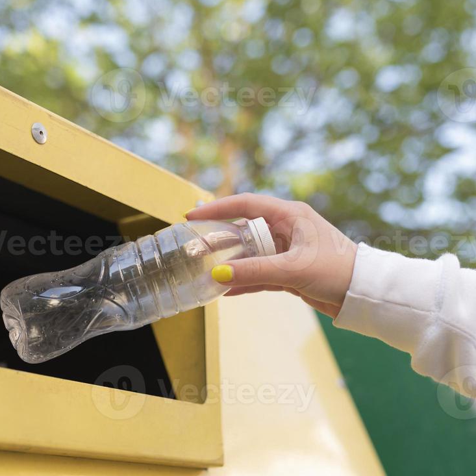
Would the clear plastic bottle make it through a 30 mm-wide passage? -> No.
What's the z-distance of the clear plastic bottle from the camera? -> 856 mm.
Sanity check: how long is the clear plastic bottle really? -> 200 mm.
